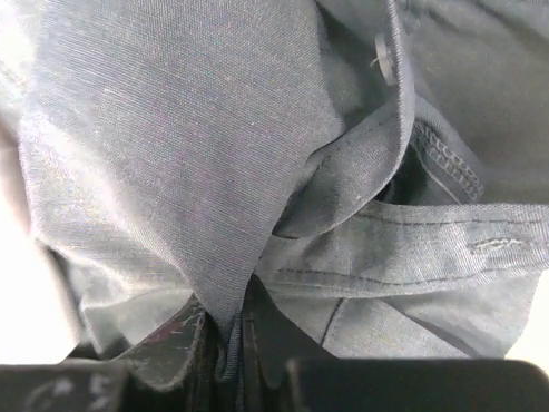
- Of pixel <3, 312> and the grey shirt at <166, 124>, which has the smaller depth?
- The closer one is the grey shirt at <166, 124>.
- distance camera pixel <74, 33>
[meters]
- 0.111 m.
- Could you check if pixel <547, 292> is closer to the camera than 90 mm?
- No
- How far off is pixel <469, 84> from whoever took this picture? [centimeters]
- It's roughly 13.5 cm from the lens.
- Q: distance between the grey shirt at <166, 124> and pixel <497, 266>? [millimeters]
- Roughly 103 mm in a straight line.
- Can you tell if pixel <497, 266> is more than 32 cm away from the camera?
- No
